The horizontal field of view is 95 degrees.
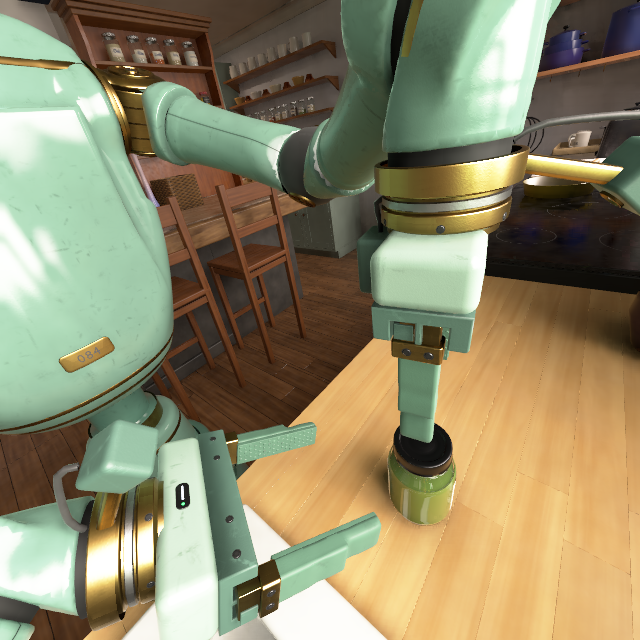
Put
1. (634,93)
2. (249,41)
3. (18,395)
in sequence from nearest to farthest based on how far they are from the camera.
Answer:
(18,395), (634,93), (249,41)

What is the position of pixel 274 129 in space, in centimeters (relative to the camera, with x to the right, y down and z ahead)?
(-5.8, -24.3, 37.4)

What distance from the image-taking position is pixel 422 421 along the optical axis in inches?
7.19

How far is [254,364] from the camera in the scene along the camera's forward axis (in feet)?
6.594

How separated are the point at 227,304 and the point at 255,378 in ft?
1.766

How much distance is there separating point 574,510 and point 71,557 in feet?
1.266

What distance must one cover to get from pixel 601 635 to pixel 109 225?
2.090ft

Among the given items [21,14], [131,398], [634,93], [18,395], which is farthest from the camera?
[634,93]

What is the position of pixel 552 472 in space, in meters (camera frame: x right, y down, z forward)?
(0.240, 0.157, 0.303)

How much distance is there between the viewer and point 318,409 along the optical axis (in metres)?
0.419

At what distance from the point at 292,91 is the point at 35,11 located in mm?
2271

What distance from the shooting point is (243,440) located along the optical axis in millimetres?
252

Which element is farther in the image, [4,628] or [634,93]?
[634,93]

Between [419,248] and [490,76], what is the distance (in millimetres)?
63

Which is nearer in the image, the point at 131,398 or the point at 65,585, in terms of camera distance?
the point at 65,585

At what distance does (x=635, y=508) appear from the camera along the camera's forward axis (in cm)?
26.7

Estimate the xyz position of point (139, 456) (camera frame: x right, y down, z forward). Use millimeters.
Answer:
(-82, 62, 134)

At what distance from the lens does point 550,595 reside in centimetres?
22.8

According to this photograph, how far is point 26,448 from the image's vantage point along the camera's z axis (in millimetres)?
1662

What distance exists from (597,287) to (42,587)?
0.950 metres

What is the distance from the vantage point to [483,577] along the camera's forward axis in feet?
0.795

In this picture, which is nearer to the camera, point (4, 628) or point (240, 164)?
point (4, 628)

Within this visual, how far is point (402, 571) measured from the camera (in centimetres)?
25.3
